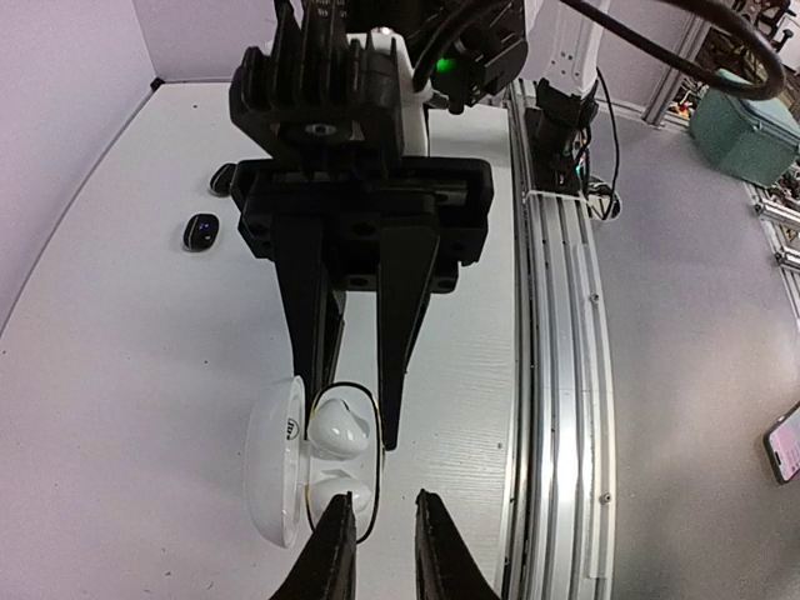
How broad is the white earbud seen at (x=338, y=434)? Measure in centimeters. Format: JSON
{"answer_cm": 1.4}
